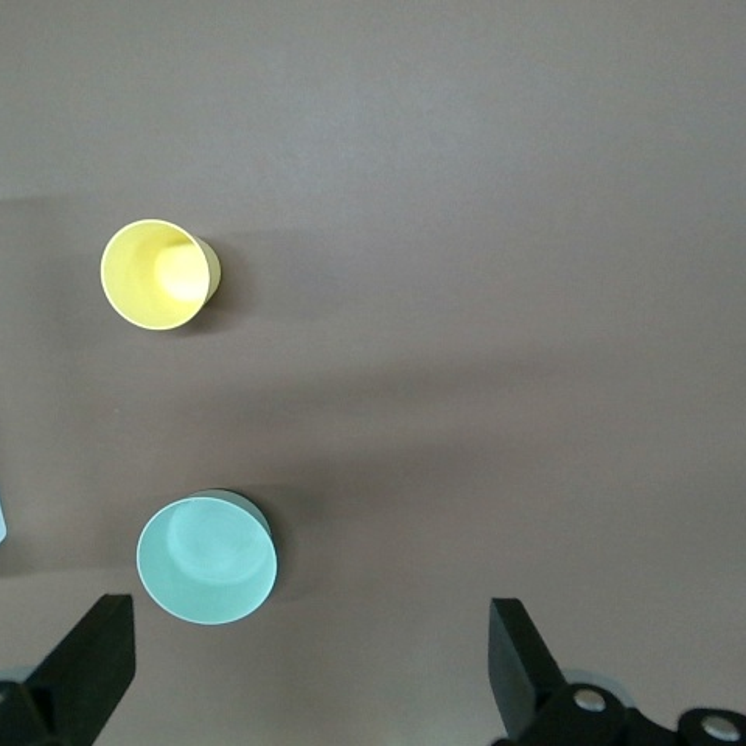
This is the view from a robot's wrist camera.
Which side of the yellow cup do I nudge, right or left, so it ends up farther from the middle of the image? Right
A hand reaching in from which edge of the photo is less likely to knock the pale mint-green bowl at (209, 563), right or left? Right
